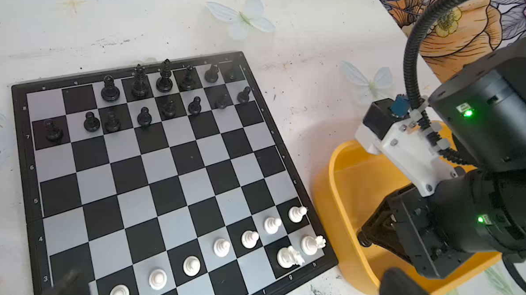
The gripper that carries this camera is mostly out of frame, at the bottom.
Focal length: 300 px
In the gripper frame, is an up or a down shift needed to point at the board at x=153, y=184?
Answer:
Down
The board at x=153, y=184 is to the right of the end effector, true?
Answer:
No
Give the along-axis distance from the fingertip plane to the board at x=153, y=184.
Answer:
193 millimetres
